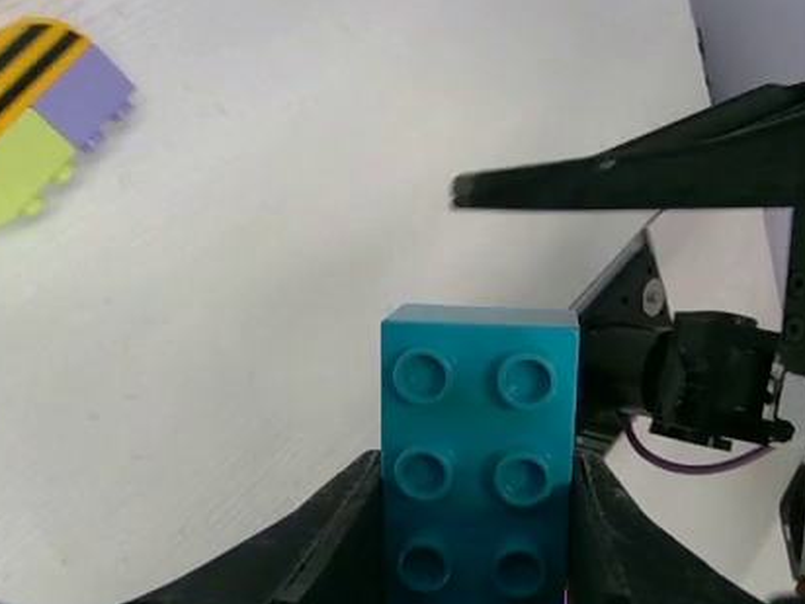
Give me the depth of the purple brick at column 90, row 92. Answer in mm.
approximately 258 mm
Whats the length of the purple brick at column 90, row 92
Answer in mm.
approximately 30 mm
